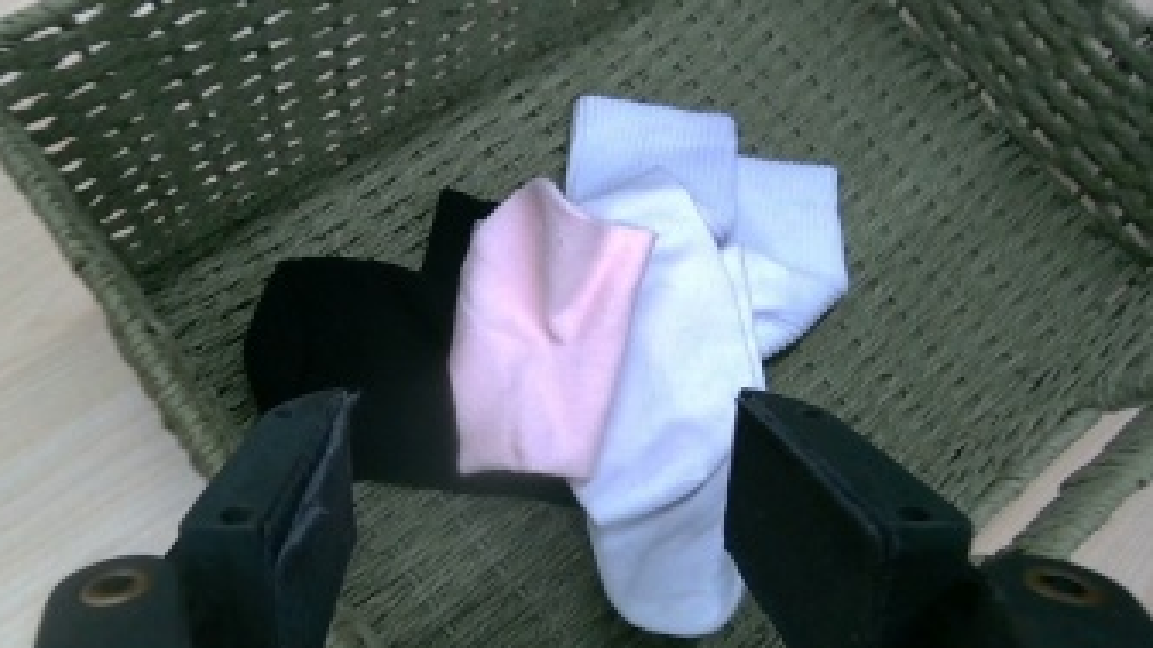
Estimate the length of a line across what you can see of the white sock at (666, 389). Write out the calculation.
Actual size ~ 16.6 cm
Edge pixels: (658, 631), (674, 179)
Size in pixels = sqrt((674 - 658)**2 + (631 - 179)**2) = 452 px
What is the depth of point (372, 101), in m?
0.30
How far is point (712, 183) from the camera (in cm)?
30.3
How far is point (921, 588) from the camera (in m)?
0.07
